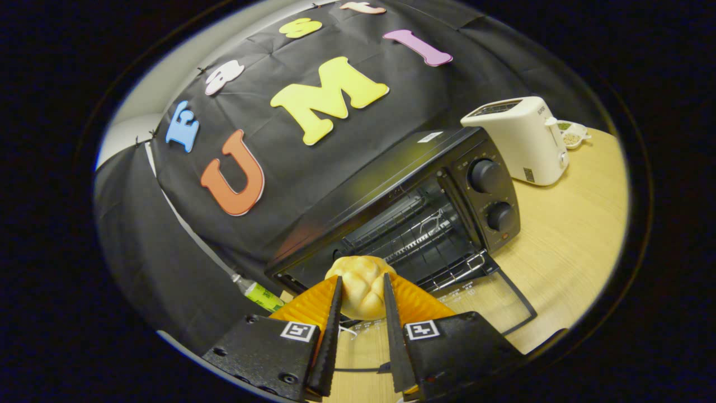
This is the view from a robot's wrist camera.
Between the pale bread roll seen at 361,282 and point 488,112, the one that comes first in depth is the pale bread roll seen at 361,282.
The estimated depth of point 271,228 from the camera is 0.586 meters.
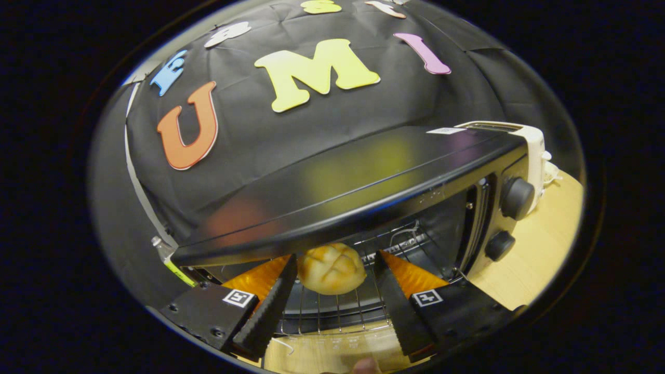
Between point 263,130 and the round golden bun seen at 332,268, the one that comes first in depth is the round golden bun seen at 332,268.
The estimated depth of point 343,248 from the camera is 0.144 meters.
